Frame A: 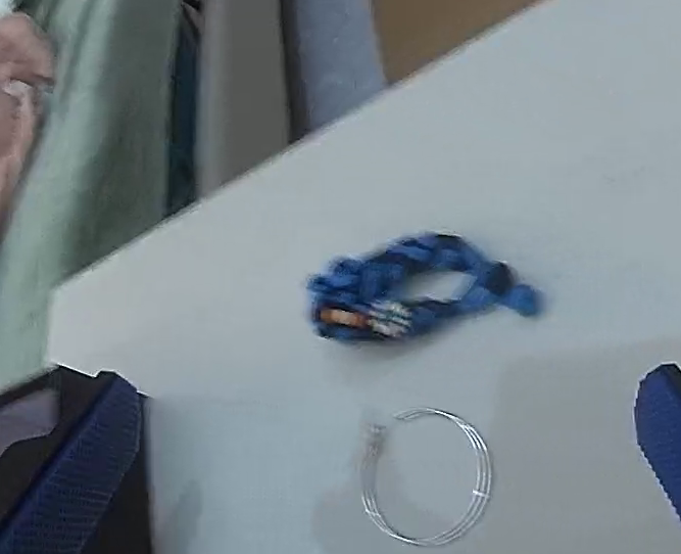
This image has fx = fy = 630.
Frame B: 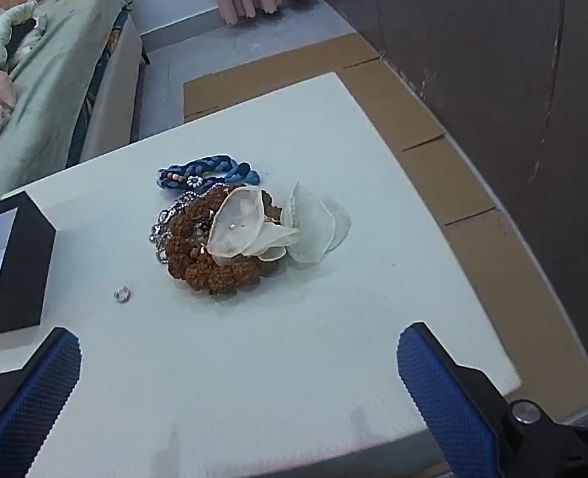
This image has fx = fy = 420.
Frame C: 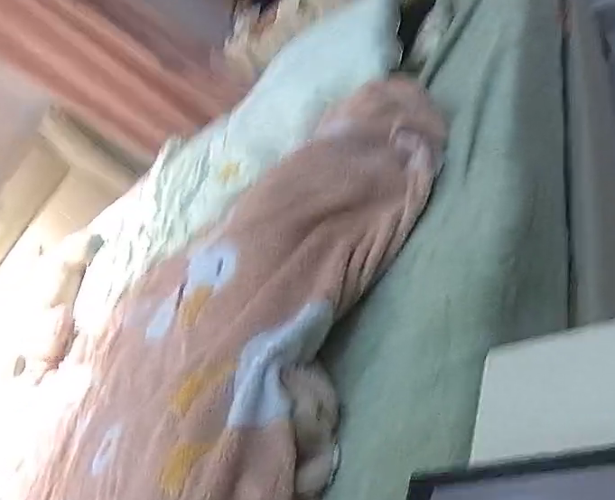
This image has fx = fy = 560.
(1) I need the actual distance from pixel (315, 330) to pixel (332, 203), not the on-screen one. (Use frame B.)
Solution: 10.8cm
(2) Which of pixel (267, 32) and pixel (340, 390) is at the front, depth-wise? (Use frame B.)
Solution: Pixel (340, 390)
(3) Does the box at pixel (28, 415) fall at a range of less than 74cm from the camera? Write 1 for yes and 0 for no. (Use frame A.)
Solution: 1
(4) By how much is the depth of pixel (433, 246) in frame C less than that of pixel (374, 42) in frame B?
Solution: 80.9cm
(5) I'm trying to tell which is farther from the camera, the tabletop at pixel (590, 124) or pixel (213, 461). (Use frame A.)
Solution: Pixel (213, 461)
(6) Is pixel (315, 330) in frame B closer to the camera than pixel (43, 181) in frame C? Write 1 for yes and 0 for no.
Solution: 1
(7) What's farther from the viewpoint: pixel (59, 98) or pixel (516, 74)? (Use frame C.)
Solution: Pixel (59, 98)
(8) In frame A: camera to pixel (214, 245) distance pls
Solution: 34.2cm
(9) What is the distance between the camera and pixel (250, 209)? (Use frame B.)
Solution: 30.3cm
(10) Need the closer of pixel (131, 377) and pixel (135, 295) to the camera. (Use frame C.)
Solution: Pixel (131, 377)
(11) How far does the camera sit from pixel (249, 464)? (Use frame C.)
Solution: 37.0cm
